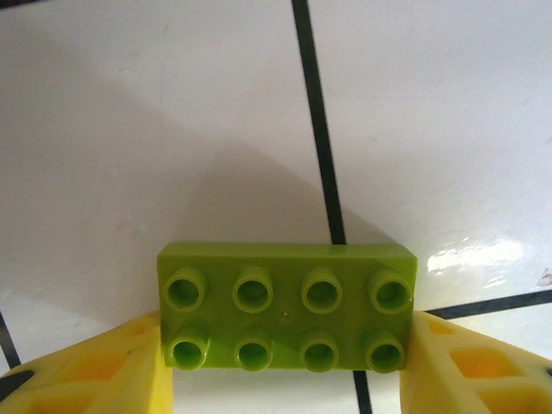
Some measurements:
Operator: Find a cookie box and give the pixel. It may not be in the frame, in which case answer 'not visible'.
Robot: not visible
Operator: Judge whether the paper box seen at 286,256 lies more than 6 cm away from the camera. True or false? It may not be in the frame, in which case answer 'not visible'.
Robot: not visible
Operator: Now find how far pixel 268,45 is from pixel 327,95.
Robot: 1.8 cm
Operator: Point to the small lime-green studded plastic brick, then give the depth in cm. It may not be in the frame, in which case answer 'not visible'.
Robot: 285,307, 8.1 cm
